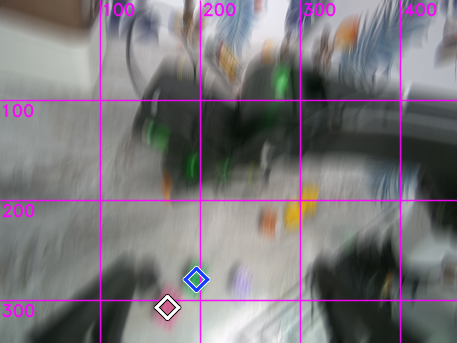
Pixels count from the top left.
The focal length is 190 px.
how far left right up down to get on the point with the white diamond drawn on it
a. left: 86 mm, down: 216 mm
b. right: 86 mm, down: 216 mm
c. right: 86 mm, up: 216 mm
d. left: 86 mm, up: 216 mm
a.
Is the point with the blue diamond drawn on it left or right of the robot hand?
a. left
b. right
a.
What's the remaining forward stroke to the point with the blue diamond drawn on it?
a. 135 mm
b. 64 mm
a.
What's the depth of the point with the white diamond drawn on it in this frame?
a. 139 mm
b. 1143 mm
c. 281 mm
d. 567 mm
c.
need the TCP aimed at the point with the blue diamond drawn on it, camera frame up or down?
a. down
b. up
a.
